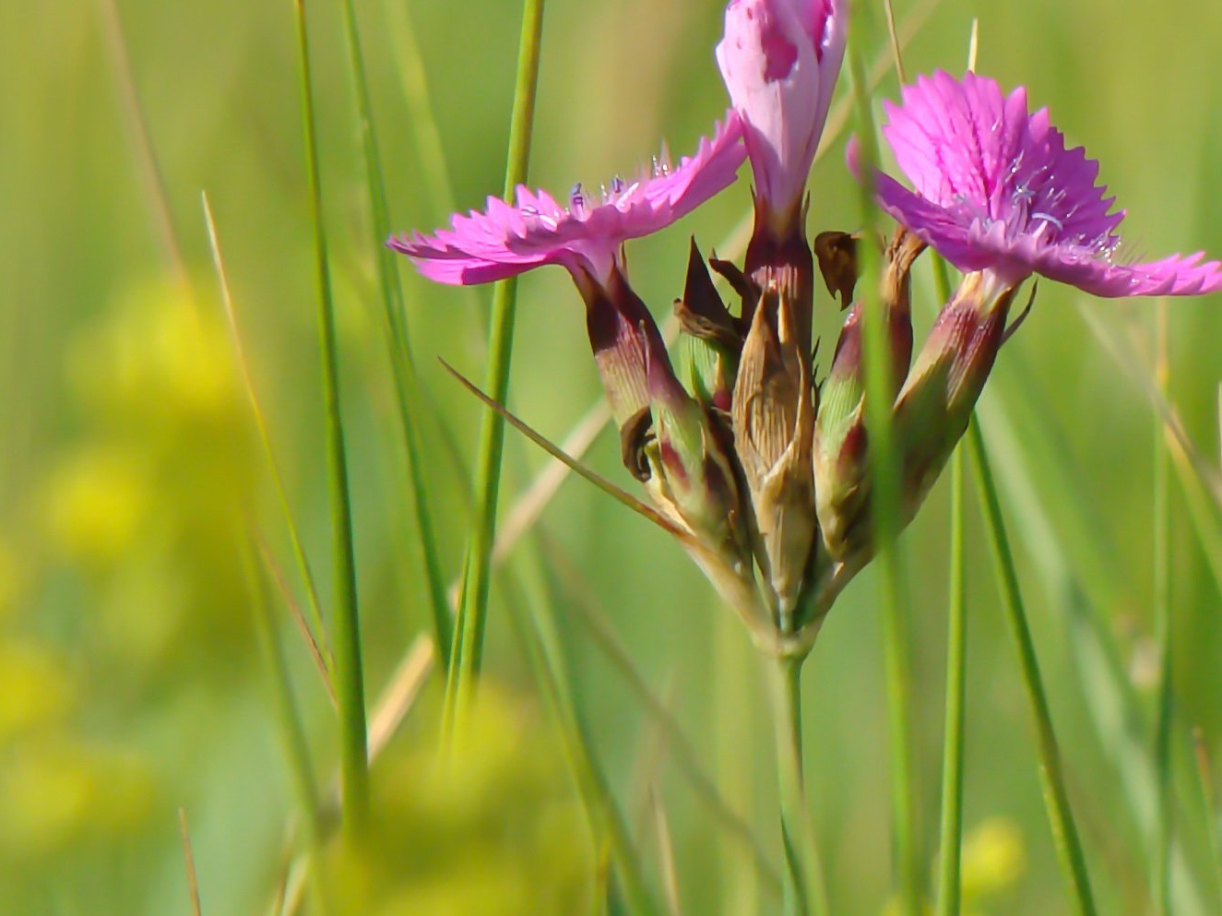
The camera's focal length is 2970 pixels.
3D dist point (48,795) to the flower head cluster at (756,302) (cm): 6
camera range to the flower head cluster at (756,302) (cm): 16
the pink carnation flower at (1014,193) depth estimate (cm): 16
